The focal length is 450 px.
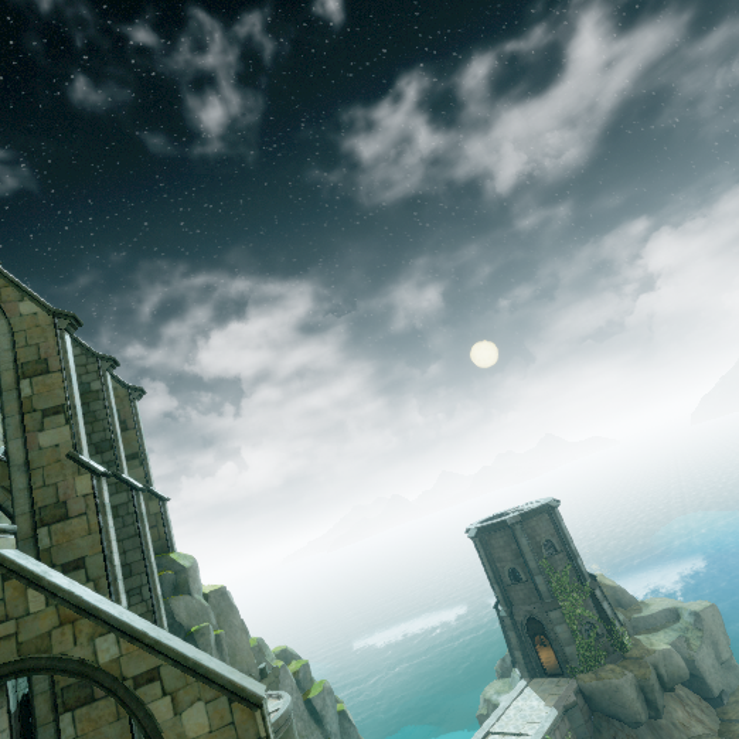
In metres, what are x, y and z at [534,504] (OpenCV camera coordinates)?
(12.42, 10.32, 34.79)

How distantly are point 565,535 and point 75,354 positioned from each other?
31.9m

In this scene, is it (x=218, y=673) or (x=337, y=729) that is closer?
(x=218, y=673)

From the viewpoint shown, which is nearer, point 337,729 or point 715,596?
point 337,729

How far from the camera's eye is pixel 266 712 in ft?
34.6

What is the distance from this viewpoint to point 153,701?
9.80 m

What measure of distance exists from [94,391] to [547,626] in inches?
1193

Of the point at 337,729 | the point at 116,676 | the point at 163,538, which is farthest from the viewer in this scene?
the point at 337,729

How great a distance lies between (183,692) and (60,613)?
3370 millimetres

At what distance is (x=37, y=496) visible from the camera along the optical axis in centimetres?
1456

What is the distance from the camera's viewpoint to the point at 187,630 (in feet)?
64.3

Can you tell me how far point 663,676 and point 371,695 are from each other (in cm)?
6506

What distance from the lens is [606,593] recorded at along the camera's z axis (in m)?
35.0

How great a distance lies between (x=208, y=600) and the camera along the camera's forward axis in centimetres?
2230

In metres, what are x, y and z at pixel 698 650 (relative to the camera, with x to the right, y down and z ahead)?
(20.73, 17.83, 29.31)

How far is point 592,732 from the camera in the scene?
26125mm

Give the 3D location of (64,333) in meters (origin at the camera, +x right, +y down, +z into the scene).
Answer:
(-11.66, -1.35, 16.83)

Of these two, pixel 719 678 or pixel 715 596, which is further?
pixel 715 596

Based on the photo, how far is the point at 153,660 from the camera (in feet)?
33.0

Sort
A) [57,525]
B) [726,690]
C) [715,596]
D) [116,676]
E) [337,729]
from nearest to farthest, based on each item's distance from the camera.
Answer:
[116,676] < [57,525] < [337,729] < [726,690] < [715,596]

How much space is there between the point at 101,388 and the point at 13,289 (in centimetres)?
535

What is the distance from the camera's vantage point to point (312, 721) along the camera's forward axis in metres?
23.9

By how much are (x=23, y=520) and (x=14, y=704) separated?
25.5 ft
